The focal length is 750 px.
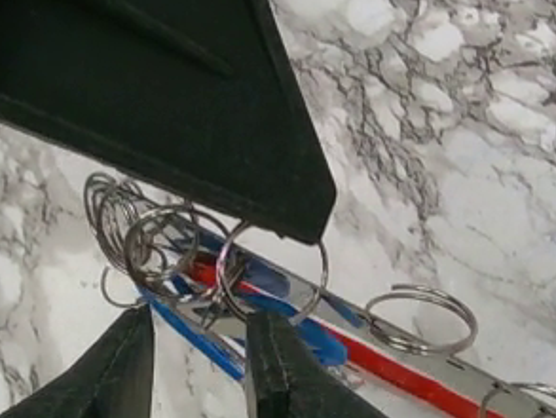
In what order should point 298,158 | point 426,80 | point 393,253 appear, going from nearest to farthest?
point 298,158 → point 393,253 → point 426,80

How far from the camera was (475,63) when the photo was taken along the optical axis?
13.71 inches

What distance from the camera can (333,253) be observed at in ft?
1.088

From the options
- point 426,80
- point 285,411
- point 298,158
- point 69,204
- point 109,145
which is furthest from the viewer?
point 69,204

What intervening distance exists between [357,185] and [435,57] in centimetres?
7.3

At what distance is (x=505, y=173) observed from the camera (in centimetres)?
31.8

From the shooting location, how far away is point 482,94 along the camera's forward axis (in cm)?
34.0

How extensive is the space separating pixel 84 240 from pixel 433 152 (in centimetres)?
18.5

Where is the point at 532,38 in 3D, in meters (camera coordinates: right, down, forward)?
(0.113, -0.076, 0.343)

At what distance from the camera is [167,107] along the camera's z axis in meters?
0.130

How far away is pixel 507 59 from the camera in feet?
1.124

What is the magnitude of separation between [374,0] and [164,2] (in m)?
0.280

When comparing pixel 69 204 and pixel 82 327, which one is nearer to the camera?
pixel 82 327

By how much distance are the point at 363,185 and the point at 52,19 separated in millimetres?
235

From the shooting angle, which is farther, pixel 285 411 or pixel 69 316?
pixel 69 316

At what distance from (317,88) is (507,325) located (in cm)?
15.3

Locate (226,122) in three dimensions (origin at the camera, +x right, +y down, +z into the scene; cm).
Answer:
(-0.9, -1.6, 13.6)

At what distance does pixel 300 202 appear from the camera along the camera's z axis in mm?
146

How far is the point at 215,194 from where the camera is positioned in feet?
0.449

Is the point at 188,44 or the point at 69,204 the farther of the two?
the point at 69,204

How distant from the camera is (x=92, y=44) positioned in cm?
12.3

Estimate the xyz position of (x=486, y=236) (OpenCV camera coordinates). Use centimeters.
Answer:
(8.4, 1.1, 30.8)
